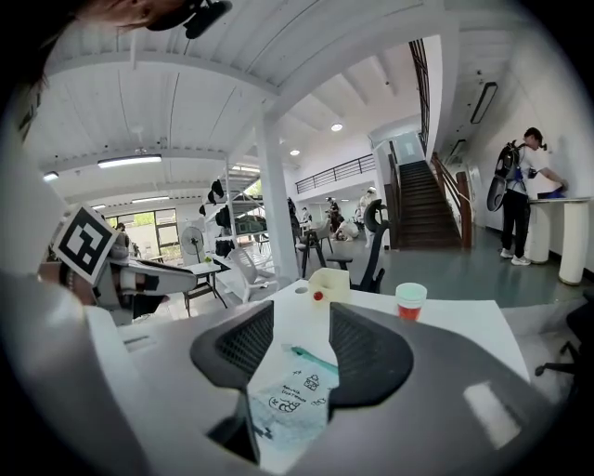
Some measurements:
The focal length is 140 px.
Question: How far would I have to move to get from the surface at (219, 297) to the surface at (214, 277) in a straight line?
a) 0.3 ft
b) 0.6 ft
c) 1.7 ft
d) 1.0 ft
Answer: d

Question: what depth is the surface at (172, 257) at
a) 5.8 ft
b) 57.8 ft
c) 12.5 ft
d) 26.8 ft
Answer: c

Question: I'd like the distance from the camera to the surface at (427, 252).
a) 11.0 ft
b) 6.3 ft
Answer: b

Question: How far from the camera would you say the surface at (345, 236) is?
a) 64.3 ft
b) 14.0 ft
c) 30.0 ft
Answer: b

